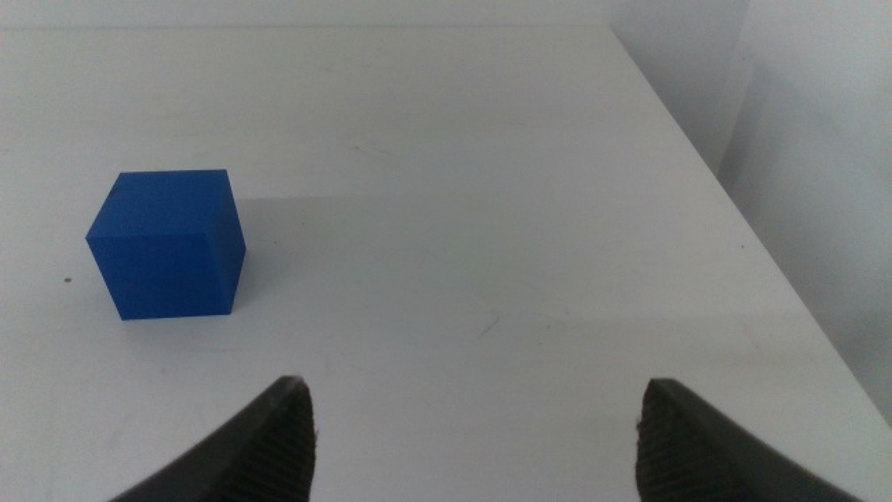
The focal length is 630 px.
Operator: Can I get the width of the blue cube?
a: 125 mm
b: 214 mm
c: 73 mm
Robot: c: 73 mm
